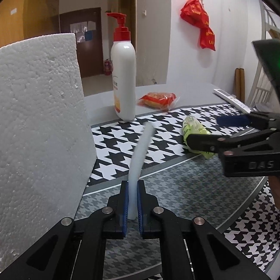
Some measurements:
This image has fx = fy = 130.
depth at the spot at (154, 70): 1.40 metres
depth at the pack at (193, 129): 0.19 metres
depth at the spot at (119, 80): 0.20 metres
depth at the spot at (154, 241): 0.10 metres
depth at the spot at (49, 203): 0.08 metres
depth at the spot at (125, 85): 0.20 metres
